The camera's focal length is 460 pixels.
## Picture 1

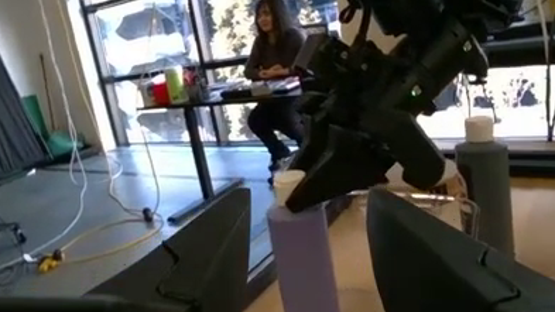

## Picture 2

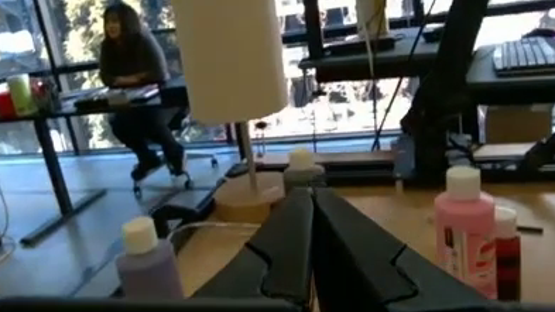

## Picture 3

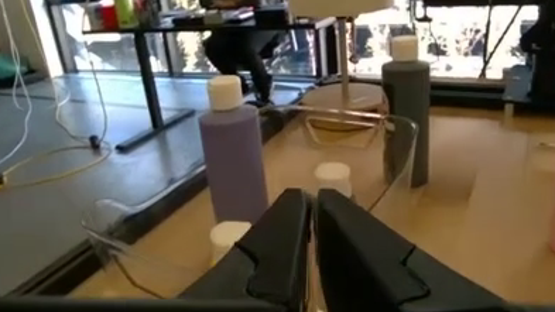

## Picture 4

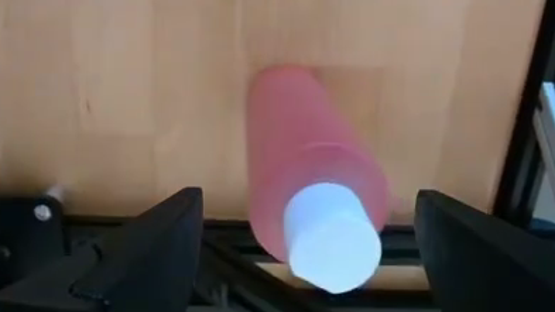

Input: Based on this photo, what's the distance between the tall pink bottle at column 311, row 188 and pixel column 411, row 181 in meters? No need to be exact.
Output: 0.2 meters.
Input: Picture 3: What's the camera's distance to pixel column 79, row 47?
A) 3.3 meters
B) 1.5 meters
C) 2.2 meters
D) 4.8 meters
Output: D
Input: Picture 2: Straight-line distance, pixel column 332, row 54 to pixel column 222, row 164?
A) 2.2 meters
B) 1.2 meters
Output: A
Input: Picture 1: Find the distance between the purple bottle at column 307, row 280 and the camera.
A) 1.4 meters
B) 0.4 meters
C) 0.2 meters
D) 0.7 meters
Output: B
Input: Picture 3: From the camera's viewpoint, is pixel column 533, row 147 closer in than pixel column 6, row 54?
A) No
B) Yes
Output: B
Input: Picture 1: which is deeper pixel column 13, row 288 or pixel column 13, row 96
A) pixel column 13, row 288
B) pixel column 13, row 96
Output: B
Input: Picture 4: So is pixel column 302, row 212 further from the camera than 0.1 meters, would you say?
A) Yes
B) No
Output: A
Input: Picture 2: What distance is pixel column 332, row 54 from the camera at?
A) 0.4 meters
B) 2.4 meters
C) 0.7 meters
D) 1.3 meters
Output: D
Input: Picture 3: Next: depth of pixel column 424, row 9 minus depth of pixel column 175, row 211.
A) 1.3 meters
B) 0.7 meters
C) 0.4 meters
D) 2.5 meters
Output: B
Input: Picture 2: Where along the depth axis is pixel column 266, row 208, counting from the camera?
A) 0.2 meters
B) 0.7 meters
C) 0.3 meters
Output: B
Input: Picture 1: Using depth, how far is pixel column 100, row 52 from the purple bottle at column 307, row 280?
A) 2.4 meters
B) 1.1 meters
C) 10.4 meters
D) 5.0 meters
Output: D
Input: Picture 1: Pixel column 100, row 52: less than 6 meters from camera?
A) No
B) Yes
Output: B
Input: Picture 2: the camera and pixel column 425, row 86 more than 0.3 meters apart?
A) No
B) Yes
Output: B
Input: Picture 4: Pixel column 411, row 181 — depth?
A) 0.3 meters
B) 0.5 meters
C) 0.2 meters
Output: A
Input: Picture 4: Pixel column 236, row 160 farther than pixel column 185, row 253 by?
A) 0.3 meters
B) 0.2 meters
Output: B
